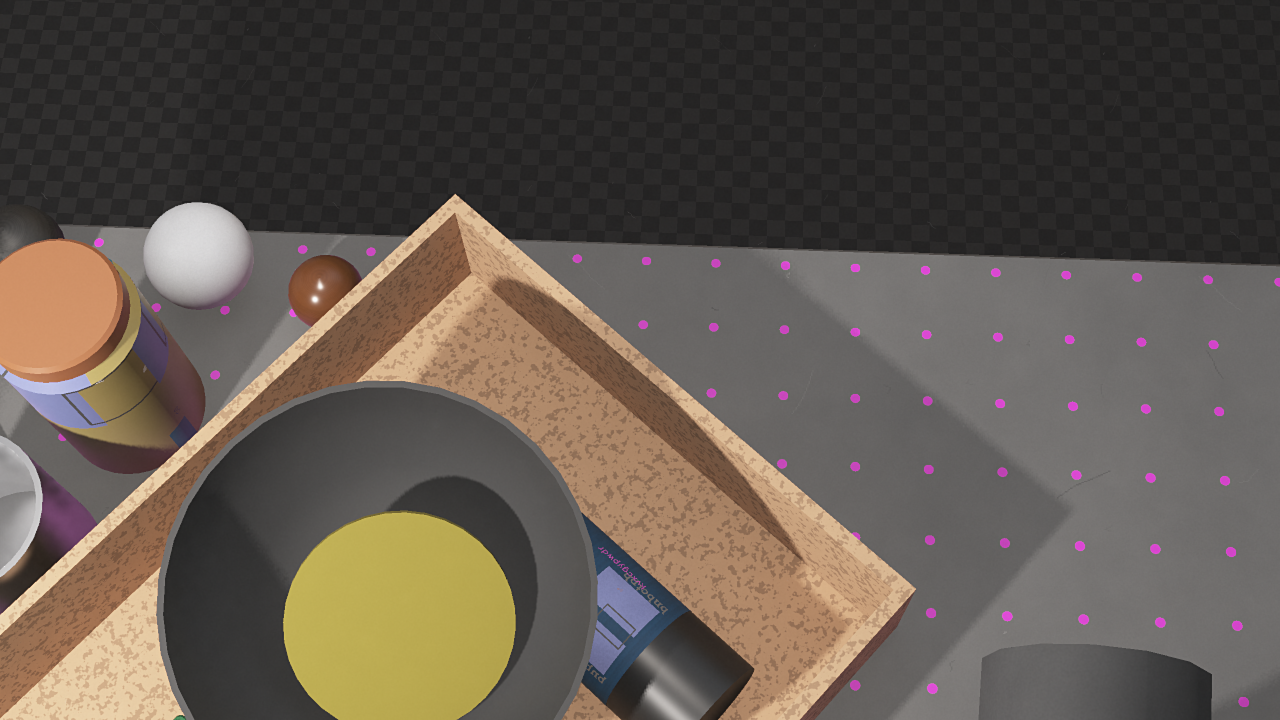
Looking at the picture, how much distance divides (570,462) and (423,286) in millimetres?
119

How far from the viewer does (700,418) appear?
812 millimetres

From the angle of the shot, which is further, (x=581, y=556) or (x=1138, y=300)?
(x=1138, y=300)

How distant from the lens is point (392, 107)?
6.232ft

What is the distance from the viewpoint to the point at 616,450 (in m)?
0.88

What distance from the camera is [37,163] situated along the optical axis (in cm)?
188.3

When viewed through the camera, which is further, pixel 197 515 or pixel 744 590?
pixel 744 590

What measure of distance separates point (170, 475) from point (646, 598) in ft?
0.76

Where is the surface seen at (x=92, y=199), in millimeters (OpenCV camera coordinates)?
(-598, -175, 1865)

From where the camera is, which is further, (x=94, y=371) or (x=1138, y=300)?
(x=1138, y=300)

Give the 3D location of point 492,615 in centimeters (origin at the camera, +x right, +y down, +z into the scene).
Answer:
(-6.7, 11.6, 77.6)

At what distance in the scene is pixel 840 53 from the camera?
6.275ft

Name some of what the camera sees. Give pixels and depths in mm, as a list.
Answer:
- ball [198,256]: 874 mm

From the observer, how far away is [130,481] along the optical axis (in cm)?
88.5

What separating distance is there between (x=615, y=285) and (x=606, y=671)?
0.746ft

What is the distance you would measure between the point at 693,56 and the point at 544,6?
182 mm

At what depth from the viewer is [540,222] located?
184.2cm

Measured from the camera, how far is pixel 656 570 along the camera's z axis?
85.8 centimetres
